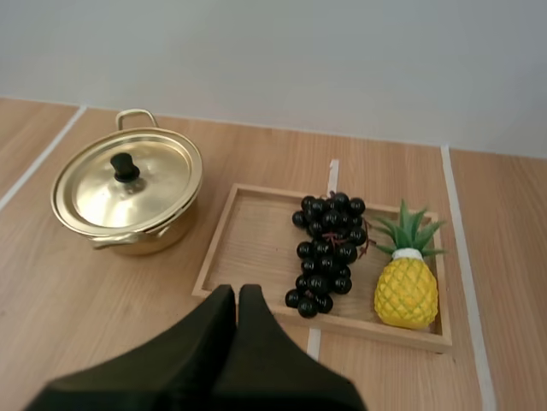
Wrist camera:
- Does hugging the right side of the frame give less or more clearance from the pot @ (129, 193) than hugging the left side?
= more
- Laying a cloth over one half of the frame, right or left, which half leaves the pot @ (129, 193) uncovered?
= right
